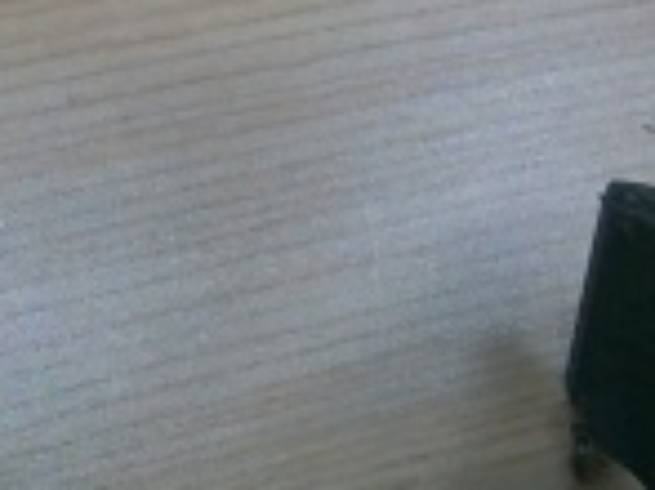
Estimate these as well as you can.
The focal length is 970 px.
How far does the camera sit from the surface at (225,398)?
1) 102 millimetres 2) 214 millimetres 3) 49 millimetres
1) 102 millimetres
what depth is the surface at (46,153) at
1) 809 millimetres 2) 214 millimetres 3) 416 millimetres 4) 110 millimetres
4) 110 millimetres
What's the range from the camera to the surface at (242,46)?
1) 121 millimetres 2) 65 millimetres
1) 121 millimetres
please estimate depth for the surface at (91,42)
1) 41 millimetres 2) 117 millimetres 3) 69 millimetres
2) 117 millimetres
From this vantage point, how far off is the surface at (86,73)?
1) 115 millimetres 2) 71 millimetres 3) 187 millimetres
1) 115 millimetres
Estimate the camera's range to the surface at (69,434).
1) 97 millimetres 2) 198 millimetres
1) 97 millimetres
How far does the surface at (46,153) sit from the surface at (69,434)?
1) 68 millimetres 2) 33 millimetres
2) 33 millimetres
